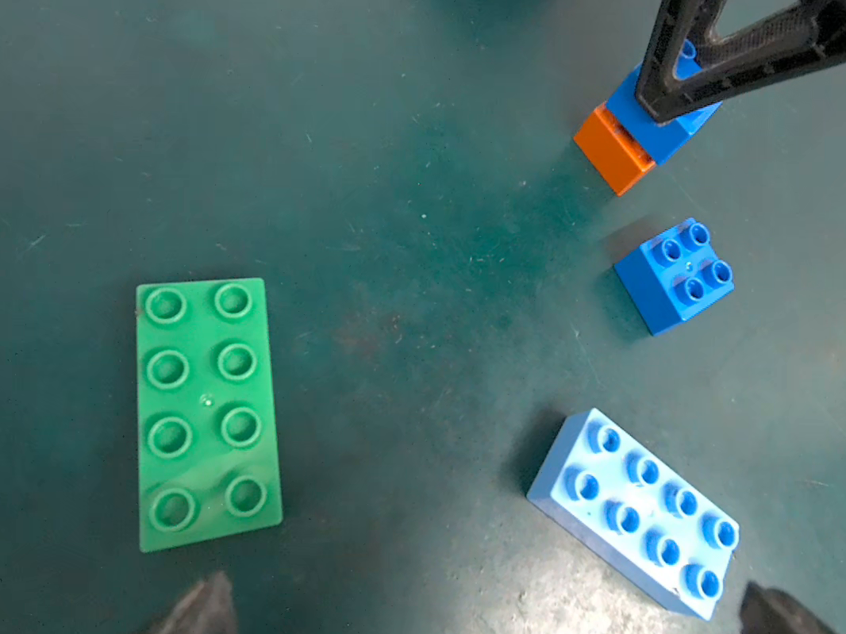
**Question:** Would the light blue brick near (635,509) need to be nudged right or left to be horizontally centred in the image?
a) left b) right
**Answer:** a) left

**Question:** which direction does the light blue brick near (635,509) need to be dragged to reach the green brick near (206,413), right or left?
a) right b) left
**Answer:** b) left

**Question:** The green brick near (206,413) remains still. In the picture, must the light blue brick near (635,509) travel down or up to get to it?
a) up b) down
**Answer:** a) up

